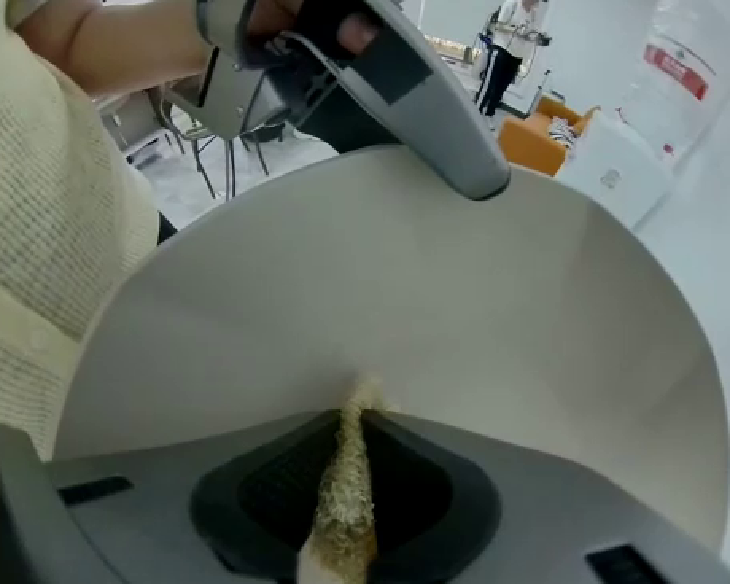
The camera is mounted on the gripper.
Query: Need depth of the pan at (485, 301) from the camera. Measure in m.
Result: 0.13
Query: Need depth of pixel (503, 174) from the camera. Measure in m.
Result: 0.08
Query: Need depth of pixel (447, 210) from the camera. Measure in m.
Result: 0.11
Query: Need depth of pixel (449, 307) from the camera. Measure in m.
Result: 0.13
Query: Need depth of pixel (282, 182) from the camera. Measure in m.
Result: 0.08
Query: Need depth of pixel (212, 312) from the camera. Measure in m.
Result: 0.09
